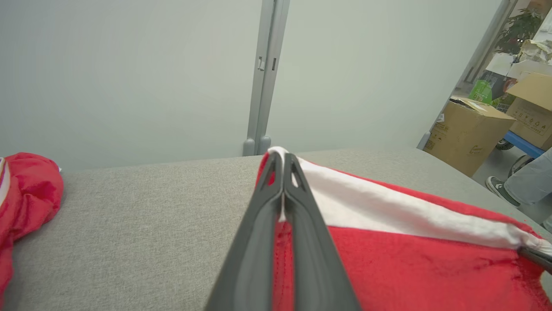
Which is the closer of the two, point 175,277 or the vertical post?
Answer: point 175,277
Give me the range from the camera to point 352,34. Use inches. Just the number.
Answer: 25.8
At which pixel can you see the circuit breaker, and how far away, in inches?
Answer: no circuit breaker in view
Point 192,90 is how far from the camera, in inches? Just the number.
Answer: 21.3
